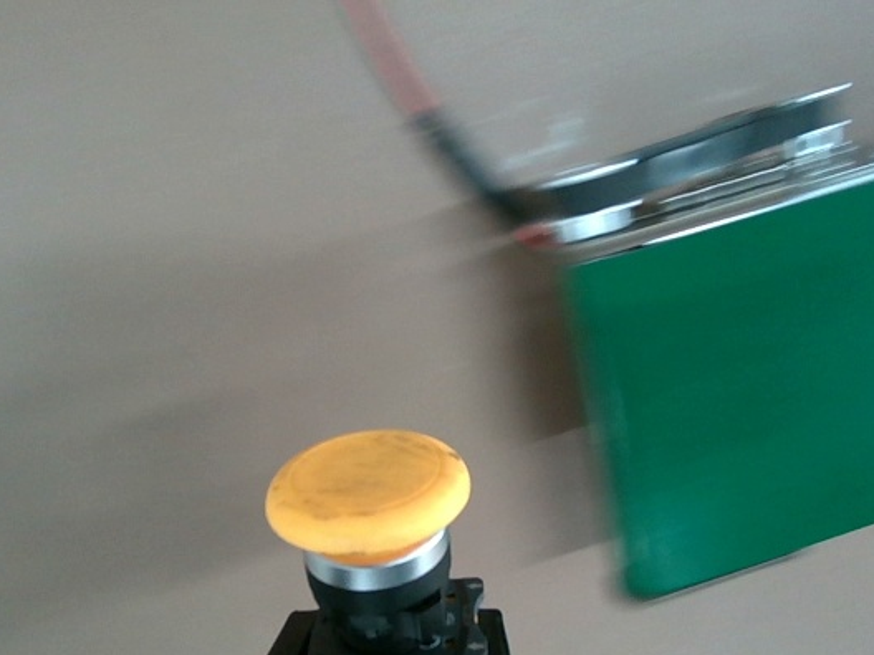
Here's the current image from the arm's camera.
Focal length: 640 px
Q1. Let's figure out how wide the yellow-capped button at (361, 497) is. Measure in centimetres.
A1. 3.9 centimetres.

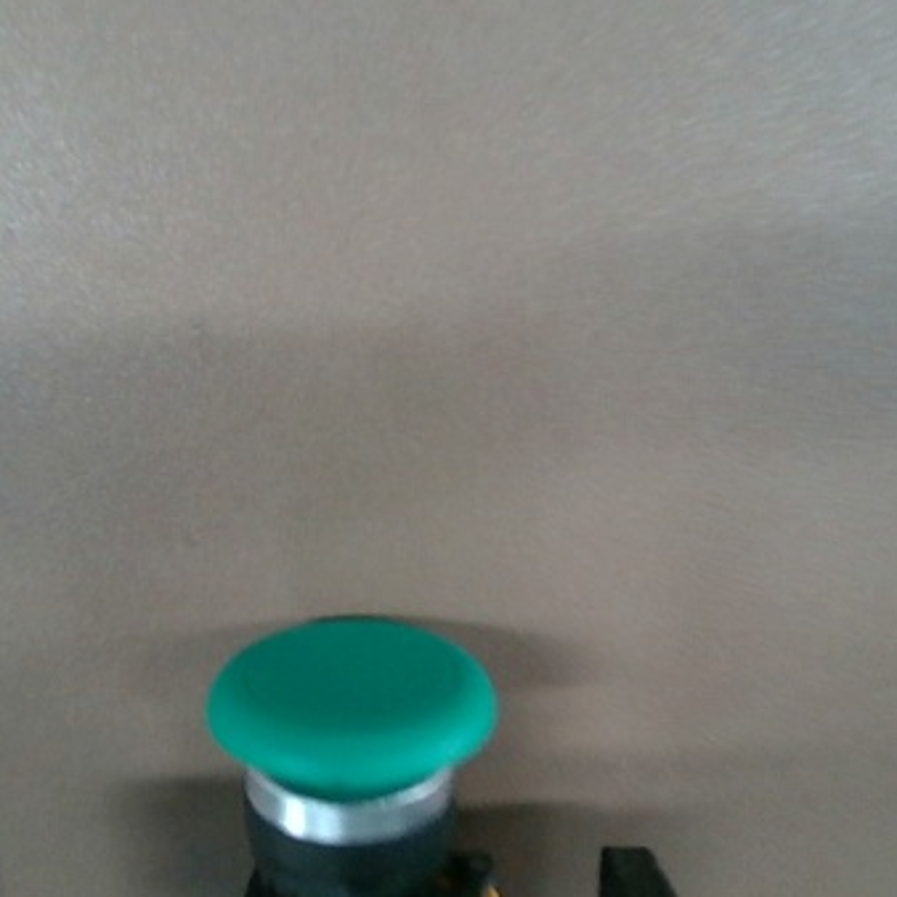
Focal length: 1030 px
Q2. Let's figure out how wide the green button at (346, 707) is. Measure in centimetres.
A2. 3.8 centimetres.

